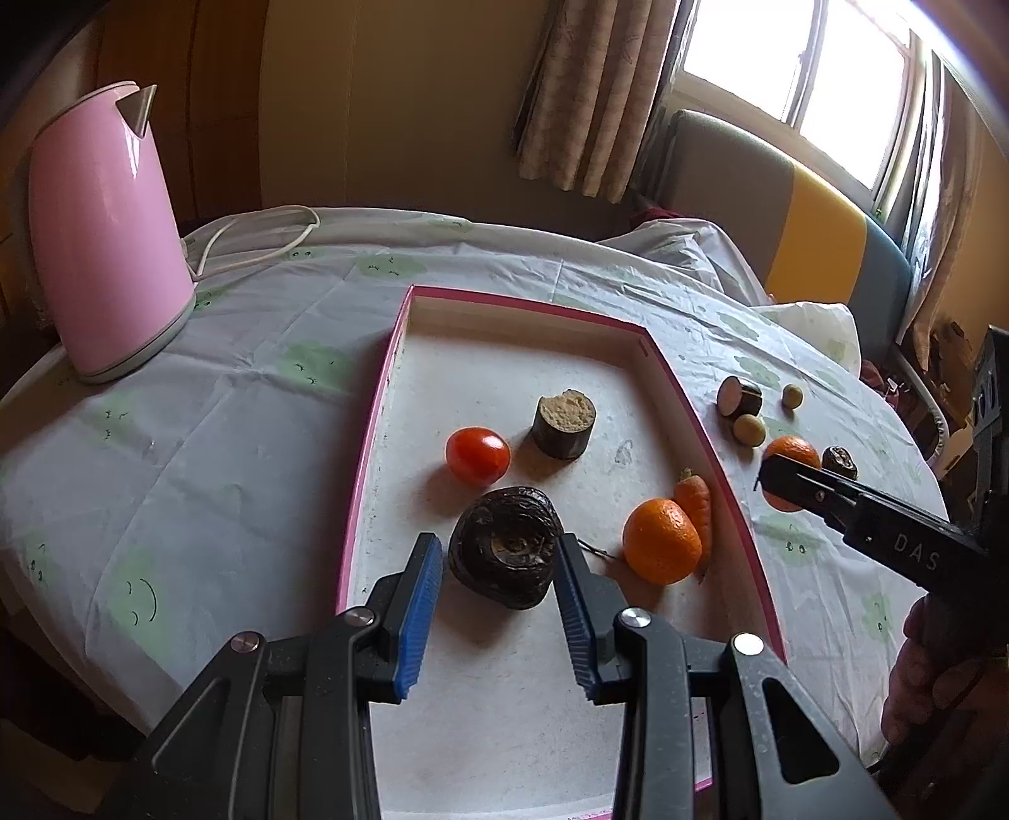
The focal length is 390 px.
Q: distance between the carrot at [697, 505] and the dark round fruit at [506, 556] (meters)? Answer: 0.116m
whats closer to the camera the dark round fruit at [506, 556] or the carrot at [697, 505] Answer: The dark round fruit
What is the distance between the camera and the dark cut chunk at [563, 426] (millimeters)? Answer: 199mm
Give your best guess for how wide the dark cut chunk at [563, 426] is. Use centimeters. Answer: 3.1cm
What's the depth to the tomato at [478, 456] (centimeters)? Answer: 17.6cm
